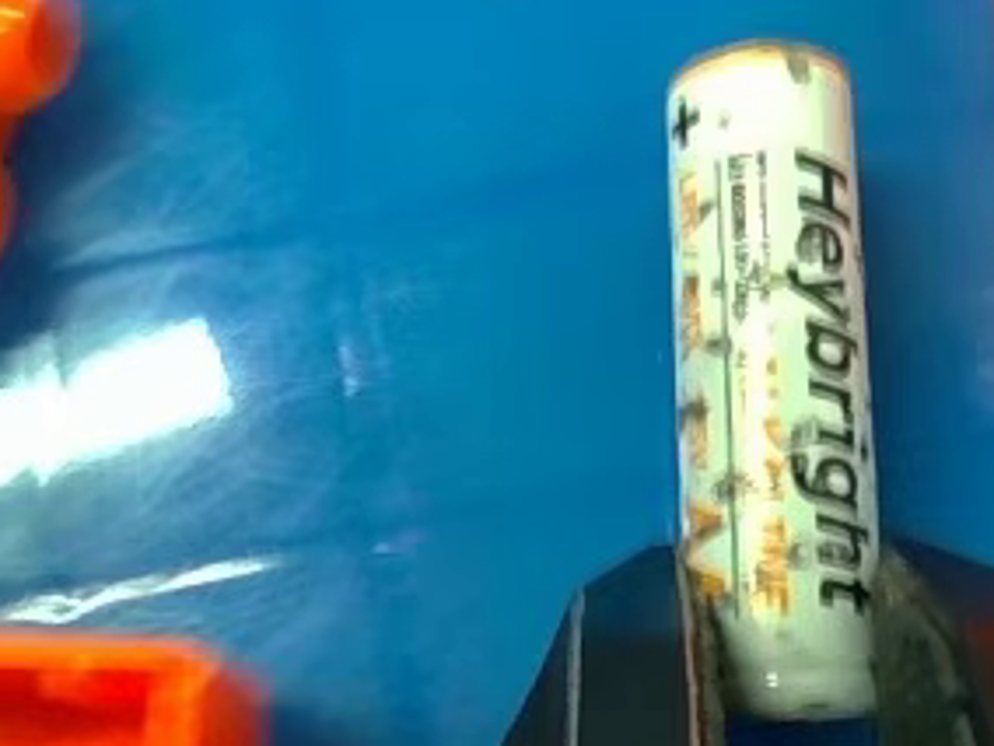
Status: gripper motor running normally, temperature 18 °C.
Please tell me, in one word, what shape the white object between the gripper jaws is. Cylindrical
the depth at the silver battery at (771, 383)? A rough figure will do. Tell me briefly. Depth: 99 mm.
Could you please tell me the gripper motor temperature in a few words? It is 18 °C.
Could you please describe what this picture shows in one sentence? A white battery with the word Heybright on it sits between dark gripper jaws over a shiny blue surface, with parts of orange objects at the left edge.
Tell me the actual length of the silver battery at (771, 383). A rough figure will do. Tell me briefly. Probably 50 mm.
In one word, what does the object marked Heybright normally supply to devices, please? Power
